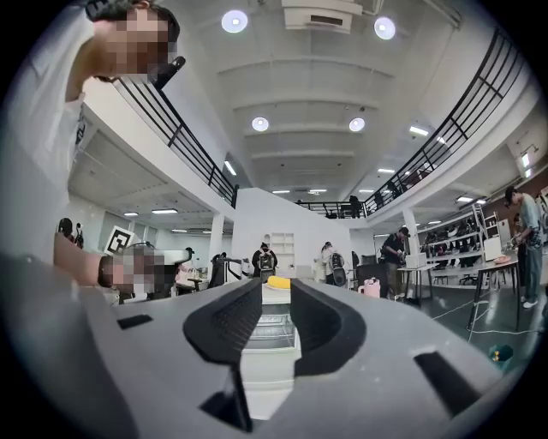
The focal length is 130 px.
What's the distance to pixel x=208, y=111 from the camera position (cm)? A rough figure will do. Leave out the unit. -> 307
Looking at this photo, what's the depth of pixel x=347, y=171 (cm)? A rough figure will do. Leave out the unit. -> 708
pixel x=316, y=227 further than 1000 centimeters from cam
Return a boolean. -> False
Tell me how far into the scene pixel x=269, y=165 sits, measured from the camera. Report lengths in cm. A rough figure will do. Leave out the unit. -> 710
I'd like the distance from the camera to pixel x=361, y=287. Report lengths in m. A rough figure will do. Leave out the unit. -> 0.62
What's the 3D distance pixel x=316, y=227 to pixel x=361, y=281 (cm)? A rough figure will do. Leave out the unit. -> 252
